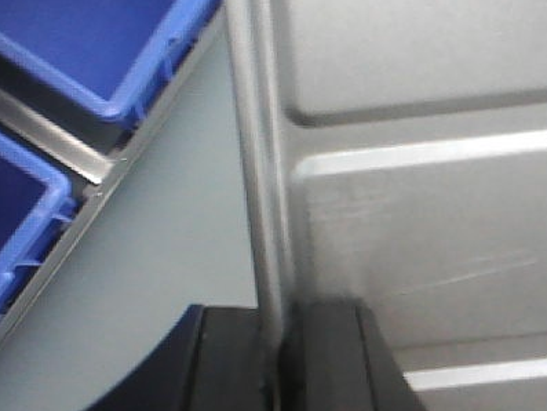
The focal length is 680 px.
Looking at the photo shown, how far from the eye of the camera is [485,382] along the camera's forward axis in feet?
0.42

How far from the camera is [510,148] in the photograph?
0.378 feet

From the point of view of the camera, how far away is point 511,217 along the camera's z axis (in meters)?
0.12

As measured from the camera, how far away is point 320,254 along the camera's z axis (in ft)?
0.39

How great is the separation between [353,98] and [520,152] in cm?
2.9

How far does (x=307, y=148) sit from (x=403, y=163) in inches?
0.65

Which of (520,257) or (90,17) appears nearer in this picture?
(520,257)

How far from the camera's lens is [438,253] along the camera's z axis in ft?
0.39

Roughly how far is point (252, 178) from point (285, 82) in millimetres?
19

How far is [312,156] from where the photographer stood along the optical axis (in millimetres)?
116

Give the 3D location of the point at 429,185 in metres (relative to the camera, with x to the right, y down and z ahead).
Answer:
(0.026, -0.003, 0.115)

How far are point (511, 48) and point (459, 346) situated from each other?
54 millimetres

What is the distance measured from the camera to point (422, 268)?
0.391 feet

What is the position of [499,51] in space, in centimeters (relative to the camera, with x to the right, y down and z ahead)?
(3.9, -2.7, 11.9)

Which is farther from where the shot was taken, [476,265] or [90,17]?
[90,17]

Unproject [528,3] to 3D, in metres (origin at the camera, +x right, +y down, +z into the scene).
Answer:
(0.043, -0.034, 0.118)

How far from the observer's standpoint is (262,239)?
0.11 m

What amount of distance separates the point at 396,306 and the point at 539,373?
1.18 inches

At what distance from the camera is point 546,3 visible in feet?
0.39

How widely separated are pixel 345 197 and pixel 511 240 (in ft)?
0.10
